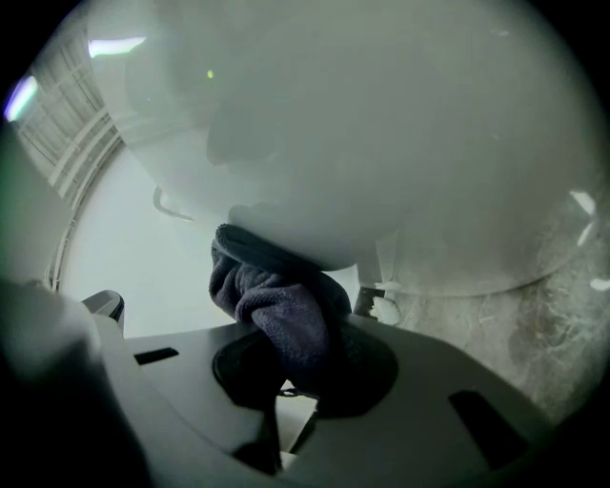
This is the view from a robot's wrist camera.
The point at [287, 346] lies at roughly 3 in from the camera.
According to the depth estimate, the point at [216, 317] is 15 in from the camera.
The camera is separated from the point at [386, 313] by 14 in.
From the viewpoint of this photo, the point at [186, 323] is 14 in away.
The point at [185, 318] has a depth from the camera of 14 in.
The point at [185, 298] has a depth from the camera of 15 in.
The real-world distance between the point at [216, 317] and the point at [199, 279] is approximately 5 in.
